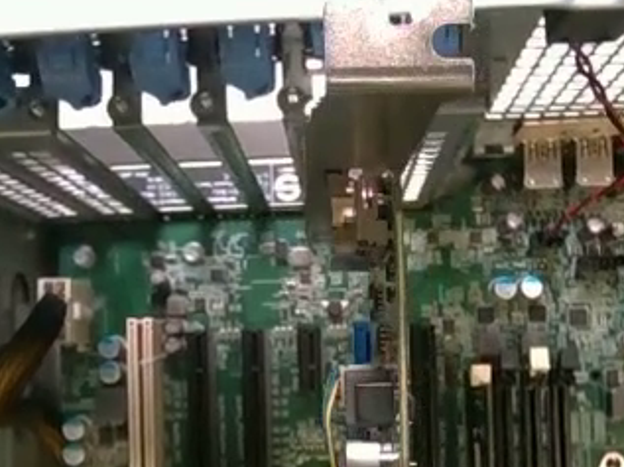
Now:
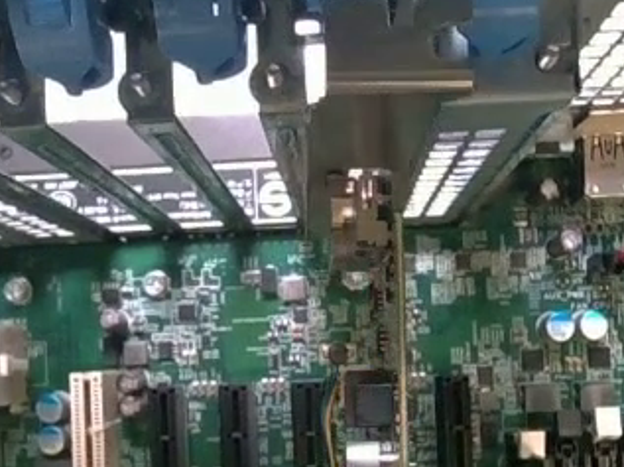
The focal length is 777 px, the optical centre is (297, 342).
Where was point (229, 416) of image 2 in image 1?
[249, 355]
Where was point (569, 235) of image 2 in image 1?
[512, 217]
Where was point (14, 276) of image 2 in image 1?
[82, 246]
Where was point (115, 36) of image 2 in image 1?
[190, 67]
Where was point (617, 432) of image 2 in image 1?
[546, 367]
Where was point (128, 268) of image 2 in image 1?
[172, 240]
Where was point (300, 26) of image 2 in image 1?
[309, 63]
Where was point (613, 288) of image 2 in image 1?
[548, 260]
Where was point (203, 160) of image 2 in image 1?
[242, 155]
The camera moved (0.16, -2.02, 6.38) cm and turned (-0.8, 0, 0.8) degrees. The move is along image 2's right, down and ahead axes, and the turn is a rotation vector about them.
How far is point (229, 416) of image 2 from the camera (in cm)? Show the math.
In image 1: (249, 355)
Lens distortion: small
Corrected for the turn = (249, 355) rotated by (0.8, 0, -0.8) degrees = (249, 345)
Shift in y = 345 - 416 = -71 px
Pixels from centre = 345 - 342 = 3 px
Depth = (focal length × move down - pixels from centre × move ahead) / shift = (777 × (-2.02) - 3 × 6.38) / (-71) = (-1569.54 - 19.14) / (-71) = -1588.68 / (-71) = 22.4 cm
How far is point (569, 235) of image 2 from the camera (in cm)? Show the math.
In image 1: (512, 217)
Lens distortion: small
Corrected for the turn = (512, 217) rotated by (0.8, 0, -0.8) degrees = (511, 203)
Shift in x = 511 - 569 = -58 px
Pixels from centre = 511 - 297 = 214 px
Depth = (focal length × move right - pixels from centre × move ahead) / shift = (777 × 0.16 - 214 × 6.38) / (-58) = (124.32 - 1365.32) / (-58) = -1241 / (-58) = 21.4 cm
